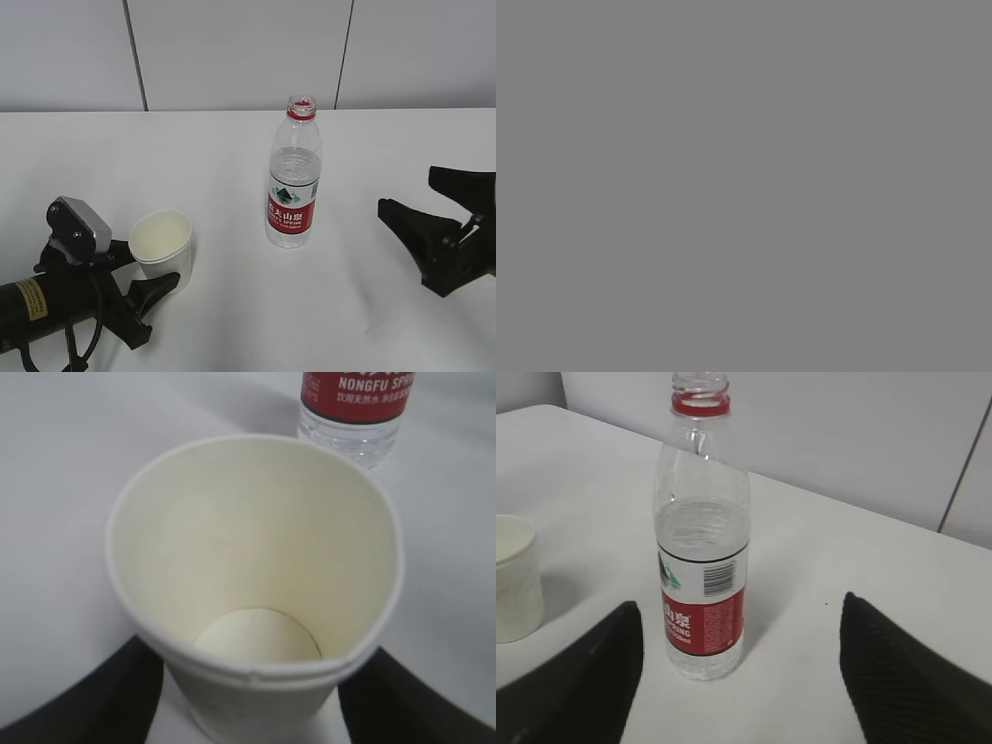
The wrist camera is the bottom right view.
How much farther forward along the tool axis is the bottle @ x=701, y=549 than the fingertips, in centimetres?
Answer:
10.4
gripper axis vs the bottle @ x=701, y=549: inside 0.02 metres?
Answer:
No.
